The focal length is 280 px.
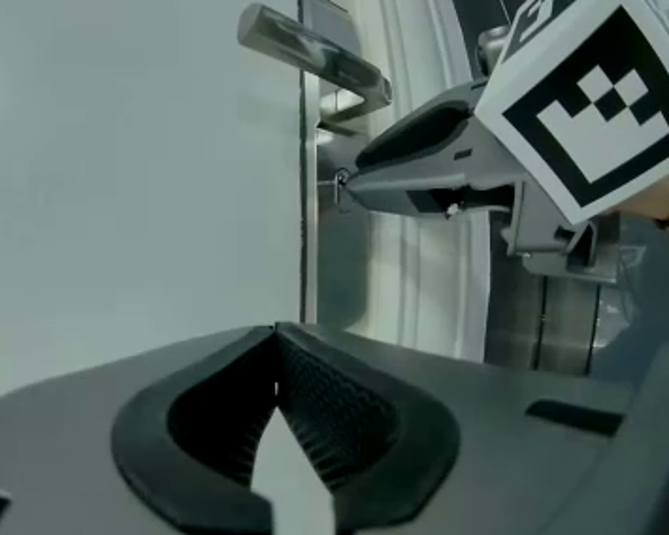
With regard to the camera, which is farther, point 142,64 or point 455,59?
point 455,59

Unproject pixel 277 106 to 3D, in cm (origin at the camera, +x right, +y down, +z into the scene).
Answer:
(-3.9, -11.9, 18.5)

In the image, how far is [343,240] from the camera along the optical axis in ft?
0.791

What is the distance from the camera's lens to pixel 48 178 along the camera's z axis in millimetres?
92

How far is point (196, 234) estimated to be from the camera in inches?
6.20

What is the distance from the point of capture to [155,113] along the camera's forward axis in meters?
0.126

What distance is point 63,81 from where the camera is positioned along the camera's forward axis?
8.4cm

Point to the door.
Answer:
[2, 140]

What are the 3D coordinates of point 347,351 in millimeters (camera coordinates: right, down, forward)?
(5, 27, 97)

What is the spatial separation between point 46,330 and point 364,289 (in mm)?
235

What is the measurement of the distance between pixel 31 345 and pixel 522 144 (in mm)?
232

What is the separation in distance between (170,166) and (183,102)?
4.3cm

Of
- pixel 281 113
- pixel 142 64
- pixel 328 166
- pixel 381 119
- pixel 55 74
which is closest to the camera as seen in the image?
pixel 55 74

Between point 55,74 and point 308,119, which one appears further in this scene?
point 308,119

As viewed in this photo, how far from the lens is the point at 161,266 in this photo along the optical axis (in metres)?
0.145

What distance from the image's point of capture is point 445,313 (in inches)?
12.30

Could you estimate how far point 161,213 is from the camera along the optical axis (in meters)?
0.140

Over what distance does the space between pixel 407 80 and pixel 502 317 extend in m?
0.422
